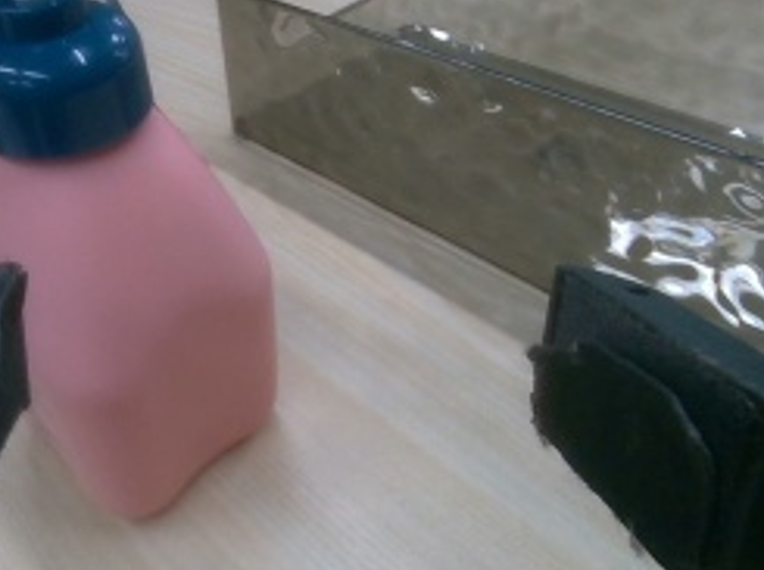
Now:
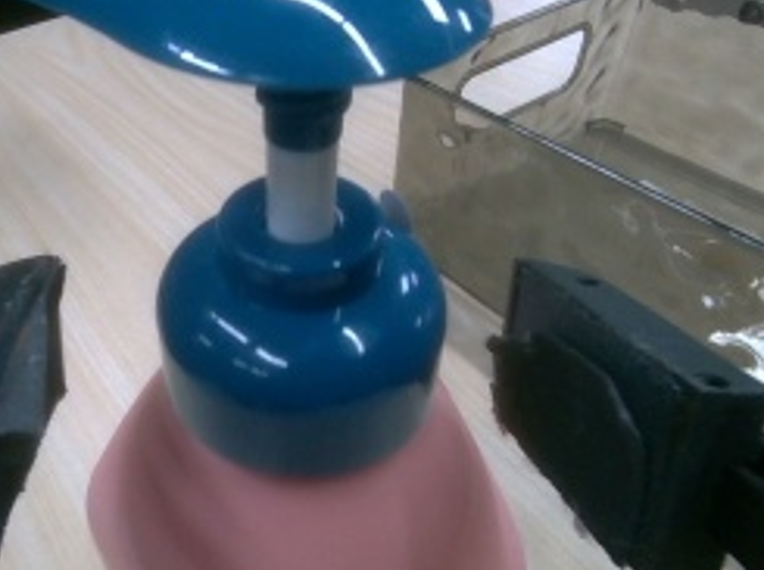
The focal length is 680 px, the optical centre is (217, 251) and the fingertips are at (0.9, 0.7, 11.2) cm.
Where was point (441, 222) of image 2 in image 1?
[284, 119]
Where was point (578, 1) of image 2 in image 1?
out of view
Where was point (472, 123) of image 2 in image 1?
[285, 20]
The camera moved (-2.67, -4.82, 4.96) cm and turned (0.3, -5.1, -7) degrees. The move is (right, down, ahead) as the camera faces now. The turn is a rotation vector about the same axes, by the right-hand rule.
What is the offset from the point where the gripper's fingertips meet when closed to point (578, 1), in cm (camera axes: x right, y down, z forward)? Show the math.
Match in image 1: out of view, so can't triangulate
Depth by eye ≈ 27.8 cm
Right of the camera ≈ 14.9 cm
Down from the camera ≈ -10.4 cm
Offset = (right, down, depth) - fingertips = (14.9, -10.4, 27.8) - (0.9, 0.7, 11.2) = (14.0, -11.1, 16.6) cm
Between the fingers? no
